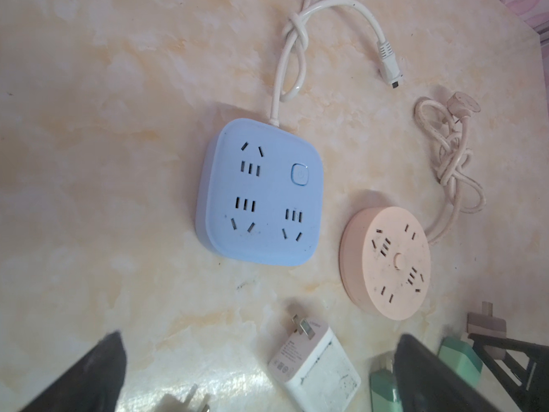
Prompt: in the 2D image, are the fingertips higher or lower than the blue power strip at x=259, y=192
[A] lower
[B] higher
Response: [A] lower

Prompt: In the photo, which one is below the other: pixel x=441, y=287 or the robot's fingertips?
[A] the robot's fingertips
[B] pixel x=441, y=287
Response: [A] the robot's fingertips

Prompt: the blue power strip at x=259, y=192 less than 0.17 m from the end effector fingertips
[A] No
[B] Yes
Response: [B] Yes

